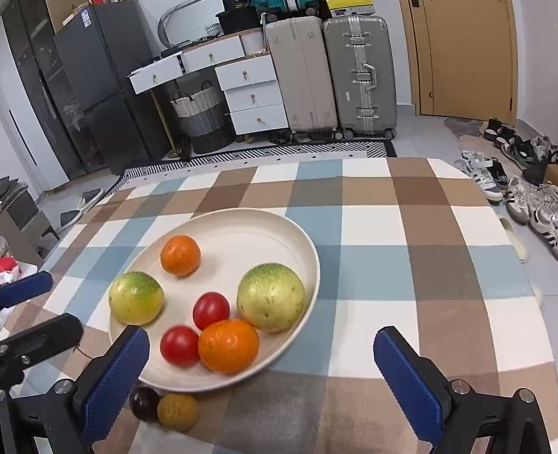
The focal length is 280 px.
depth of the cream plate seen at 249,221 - 13 inches.
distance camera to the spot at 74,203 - 88 inches.
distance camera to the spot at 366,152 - 64 inches.
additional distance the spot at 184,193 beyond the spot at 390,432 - 13 inches.
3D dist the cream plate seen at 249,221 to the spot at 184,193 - 8 inches.
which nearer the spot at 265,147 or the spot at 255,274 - The spot at 255,274.
